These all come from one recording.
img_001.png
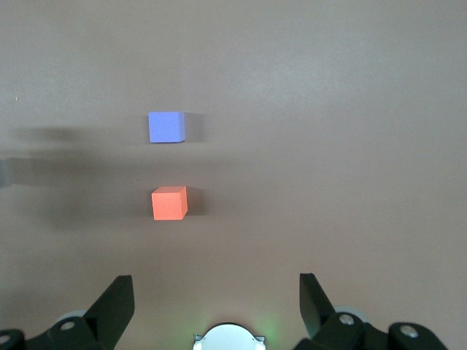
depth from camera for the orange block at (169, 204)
23.5 inches
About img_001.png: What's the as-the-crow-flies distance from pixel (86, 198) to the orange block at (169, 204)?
8.8 inches
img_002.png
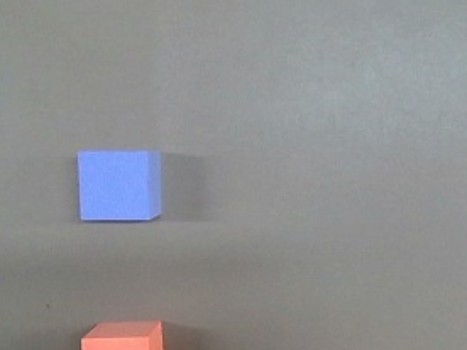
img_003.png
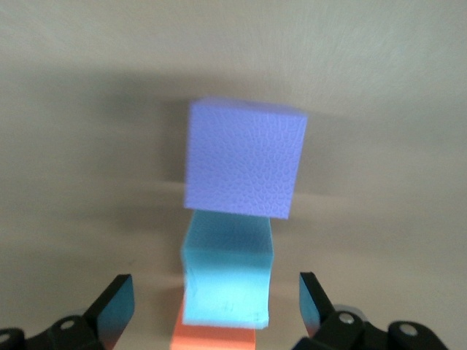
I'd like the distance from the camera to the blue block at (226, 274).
7.0 inches
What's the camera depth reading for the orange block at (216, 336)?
8.3 inches
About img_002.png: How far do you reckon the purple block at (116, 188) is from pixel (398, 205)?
10.3 inches
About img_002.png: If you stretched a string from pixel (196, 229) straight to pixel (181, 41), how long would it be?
6.9 inches
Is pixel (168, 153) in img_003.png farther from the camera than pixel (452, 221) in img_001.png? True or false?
false
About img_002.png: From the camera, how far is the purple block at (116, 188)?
23.1 inches
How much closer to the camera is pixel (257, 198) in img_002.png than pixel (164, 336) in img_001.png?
4.3 inches
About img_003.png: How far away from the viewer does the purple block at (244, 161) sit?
6.0 inches
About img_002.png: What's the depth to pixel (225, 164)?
25.0 inches
